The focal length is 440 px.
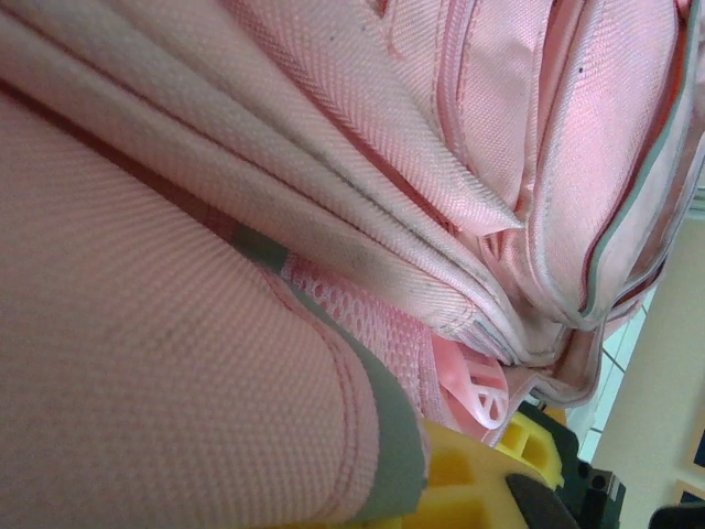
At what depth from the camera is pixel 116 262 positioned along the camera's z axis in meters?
0.049

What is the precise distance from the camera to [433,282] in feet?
0.316

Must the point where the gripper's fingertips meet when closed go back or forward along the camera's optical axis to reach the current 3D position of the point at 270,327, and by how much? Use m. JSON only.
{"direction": "back", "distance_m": 0.038}

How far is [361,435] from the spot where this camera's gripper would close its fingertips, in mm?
43

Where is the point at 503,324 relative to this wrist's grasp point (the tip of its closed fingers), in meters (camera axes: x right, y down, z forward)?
(0.041, -0.018, 0.028)

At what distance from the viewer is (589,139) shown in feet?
0.439

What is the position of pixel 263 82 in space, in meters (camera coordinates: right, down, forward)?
(-0.012, -0.026, 0.062)

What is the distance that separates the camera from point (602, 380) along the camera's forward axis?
0.595 m

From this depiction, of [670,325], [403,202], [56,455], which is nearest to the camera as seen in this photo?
[56,455]

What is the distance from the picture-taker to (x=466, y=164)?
10.5 cm

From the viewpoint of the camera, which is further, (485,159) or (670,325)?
(670,325)

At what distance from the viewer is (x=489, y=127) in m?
0.106

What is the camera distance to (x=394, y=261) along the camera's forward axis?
0.288ft

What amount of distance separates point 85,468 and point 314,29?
2.53 inches

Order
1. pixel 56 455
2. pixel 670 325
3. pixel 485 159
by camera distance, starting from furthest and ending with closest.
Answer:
1. pixel 670 325
2. pixel 485 159
3. pixel 56 455

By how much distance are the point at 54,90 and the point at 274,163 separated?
0.094ft

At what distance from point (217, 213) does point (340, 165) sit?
0.071ft

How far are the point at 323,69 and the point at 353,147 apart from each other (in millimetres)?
14

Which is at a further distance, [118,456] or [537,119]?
[537,119]

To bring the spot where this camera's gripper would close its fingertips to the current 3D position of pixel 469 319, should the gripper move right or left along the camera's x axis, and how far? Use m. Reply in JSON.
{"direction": "right", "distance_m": 0.028}

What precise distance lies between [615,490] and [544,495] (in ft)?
0.520

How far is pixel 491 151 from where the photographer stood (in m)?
0.108

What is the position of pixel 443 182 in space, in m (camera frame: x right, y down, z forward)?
(0.019, -0.018, 0.091)

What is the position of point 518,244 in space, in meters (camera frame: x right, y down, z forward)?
(0.048, -0.007, 0.124)

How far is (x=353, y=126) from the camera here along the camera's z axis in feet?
0.249

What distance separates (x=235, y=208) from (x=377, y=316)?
0.040m

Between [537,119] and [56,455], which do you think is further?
[537,119]
